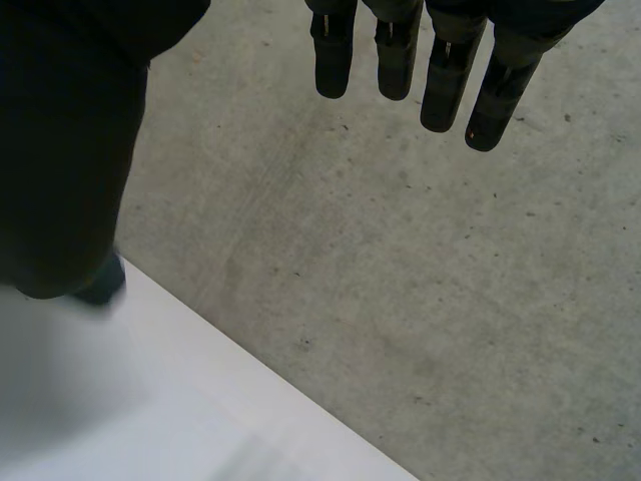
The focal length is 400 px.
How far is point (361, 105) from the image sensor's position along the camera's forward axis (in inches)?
26.22

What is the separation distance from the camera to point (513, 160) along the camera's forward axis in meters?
0.603

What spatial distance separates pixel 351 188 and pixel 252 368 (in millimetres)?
342

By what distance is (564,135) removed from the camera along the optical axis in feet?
1.921

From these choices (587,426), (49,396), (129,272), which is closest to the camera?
(49,396)

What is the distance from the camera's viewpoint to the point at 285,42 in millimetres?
703

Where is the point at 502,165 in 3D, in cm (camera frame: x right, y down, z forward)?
(28.6, -11.0, 60.7)

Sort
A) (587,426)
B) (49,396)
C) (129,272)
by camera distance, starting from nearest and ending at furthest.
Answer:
1. (49,396)
2. (587,426)
3. (129,272)

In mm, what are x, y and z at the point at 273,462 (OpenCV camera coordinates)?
(-52, 272, 473)

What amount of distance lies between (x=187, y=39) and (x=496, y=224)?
0.653 m

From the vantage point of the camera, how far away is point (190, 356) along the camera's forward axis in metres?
0.585

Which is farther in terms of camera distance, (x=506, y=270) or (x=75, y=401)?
(x=506, y=270)

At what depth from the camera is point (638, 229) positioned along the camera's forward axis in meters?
0.558

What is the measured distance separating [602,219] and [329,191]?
0.413m

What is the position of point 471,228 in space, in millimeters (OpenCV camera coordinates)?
(241, -13, 616)

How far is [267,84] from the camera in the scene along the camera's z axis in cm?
71.0

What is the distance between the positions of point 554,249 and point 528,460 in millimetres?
320

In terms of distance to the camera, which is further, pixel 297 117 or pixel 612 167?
pixel 297 117

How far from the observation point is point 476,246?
61.4 cm

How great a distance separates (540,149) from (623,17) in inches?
8.53

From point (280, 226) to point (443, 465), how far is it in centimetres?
46.8

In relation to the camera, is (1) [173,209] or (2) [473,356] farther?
(1) [173,209]

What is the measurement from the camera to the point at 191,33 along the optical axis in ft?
2.464
